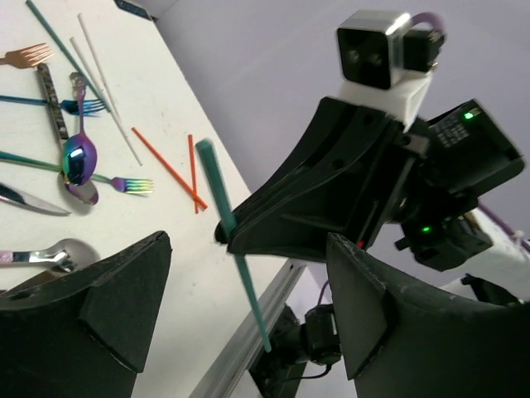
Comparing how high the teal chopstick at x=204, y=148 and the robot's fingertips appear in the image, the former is higher.
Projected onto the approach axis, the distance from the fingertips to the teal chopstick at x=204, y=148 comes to 23 millimeters.
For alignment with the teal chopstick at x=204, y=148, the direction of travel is left.
